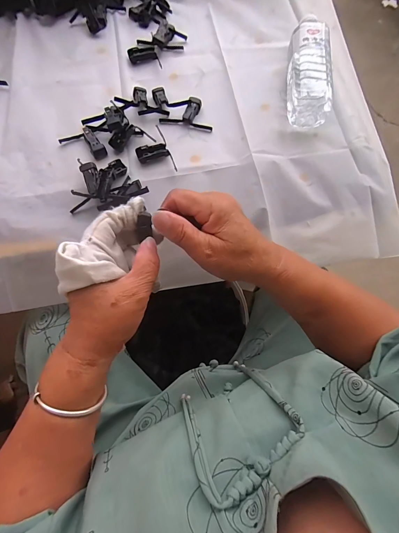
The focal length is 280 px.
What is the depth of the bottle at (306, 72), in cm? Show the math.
Endpoints: (309, 14), (309, 129)
True size ~ 18.6 cm
Size in pixels = 129 - 14 = 115 px
Depth = focal length * true size / size in pixels = 280 * 18.6 / 115 = 45.3 cm
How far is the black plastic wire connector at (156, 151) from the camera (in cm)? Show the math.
Endpoints: (157, 125), (176, 171)
True size ~ 7.6 cm
Size in pixels = sqrt((176 - 157)**2 + (171 - 125)**2) = 50 px
Depth = focal length * true size / size in pixels = 280 * 7.6 / 50 = 42.6 cm
